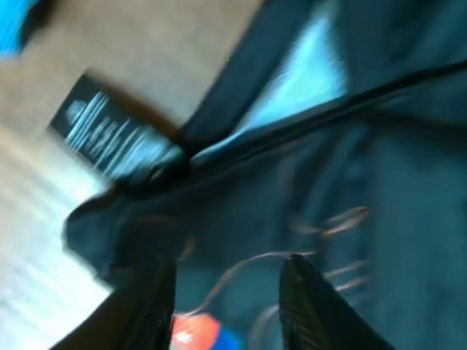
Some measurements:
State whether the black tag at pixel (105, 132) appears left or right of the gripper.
left
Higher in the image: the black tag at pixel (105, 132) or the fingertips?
The black tag at pixel (105, 132).
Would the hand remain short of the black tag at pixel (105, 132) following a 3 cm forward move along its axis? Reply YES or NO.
YES.
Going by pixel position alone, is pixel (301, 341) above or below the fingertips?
Below.
